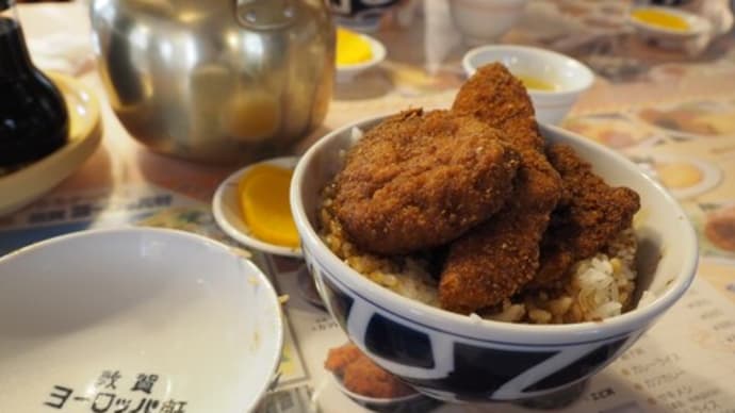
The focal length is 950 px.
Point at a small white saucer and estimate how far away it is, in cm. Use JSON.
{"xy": [234, 214], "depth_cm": 51.3}
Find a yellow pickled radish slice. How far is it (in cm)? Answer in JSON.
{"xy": [267, 204], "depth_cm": 51.9}
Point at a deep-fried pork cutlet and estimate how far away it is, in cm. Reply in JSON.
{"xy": [524, 211], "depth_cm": 39.4}
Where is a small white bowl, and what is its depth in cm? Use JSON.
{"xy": [540, 69], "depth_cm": 69.9}
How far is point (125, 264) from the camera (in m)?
0.466
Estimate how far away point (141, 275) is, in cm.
46.7
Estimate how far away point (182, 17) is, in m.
0.518
